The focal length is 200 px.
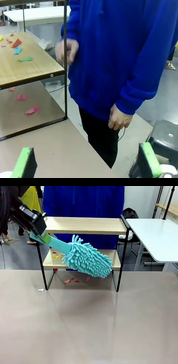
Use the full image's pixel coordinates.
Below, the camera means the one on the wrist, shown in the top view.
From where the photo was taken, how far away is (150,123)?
1752 millimetres

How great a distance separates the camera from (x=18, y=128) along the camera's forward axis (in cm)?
51.4

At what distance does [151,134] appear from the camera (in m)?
1.148

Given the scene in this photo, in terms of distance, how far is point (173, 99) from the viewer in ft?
6.933

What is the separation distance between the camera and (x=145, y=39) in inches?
20.73

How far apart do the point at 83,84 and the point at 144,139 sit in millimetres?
1098

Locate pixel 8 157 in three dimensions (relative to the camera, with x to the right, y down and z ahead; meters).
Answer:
(-0.193, 0.167, 0.424)

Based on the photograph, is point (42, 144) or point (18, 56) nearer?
point (42, 144)

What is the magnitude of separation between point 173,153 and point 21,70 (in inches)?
39.25

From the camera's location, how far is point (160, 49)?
49.3cm

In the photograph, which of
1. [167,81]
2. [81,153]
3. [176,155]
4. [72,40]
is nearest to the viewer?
[81,153]

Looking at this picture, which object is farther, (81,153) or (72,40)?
(72,40)

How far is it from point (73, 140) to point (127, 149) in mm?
1120

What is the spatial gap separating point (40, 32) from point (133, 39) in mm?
2561

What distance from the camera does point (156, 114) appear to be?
1.883 meters

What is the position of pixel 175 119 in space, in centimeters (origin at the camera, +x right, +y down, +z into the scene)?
(88.0, 29.7, 182.7)

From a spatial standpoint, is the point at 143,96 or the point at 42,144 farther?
the point at 143,96

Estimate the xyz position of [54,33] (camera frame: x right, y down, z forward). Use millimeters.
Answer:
(-528, -853, 2882)

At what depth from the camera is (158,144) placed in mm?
1080

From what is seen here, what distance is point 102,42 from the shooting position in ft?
1.871

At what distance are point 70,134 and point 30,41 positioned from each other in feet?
1.133

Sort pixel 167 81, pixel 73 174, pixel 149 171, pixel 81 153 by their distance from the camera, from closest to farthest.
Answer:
pixel 149 171 < pixel 73 174 < pixel 81 153 < pixel 167 81

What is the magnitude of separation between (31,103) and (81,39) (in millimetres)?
278
